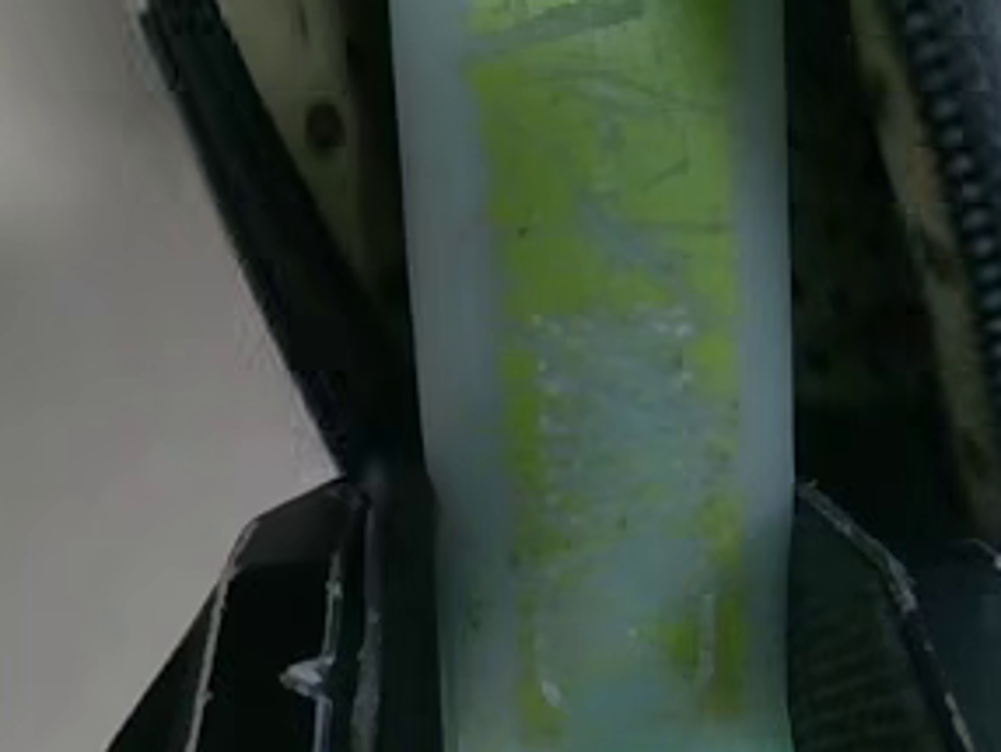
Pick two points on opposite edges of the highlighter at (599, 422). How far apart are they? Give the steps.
Physical size ≈ 2.3 cm
Opposite edges: (424, 432), (791, 413)
Apparent size = sqrt((791 - 424)^2 + (432 - 413)^2) = 367 px
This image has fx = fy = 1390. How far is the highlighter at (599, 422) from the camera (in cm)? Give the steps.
Depth = focal length * physical size / apparent size = 1390 * 2.3 / 367 = 8.7 cm
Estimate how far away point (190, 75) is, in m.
0.096
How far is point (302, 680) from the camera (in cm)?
6.9
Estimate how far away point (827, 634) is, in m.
0.083
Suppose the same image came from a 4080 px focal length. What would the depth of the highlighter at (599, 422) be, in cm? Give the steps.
Depth = focal length * physical size / apparent size = 4080 * 2.3 / 367 = 25.6 cm
